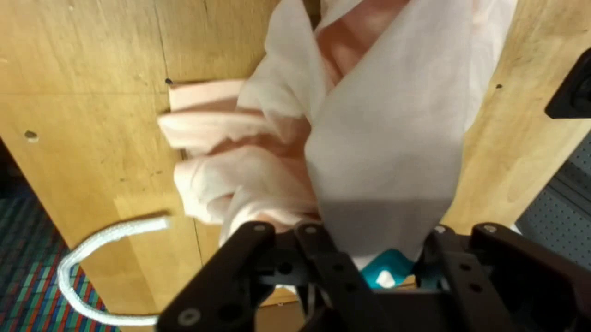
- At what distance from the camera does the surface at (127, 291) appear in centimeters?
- 47.6 cm
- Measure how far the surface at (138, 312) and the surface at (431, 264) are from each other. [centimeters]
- 52.7 cm
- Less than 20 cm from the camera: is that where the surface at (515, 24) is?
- nope
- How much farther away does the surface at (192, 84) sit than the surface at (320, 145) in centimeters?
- 14.4 cm
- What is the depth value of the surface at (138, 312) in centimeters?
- 52.0 cm
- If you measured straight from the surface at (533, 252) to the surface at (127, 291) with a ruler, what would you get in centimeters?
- 50.4 cm
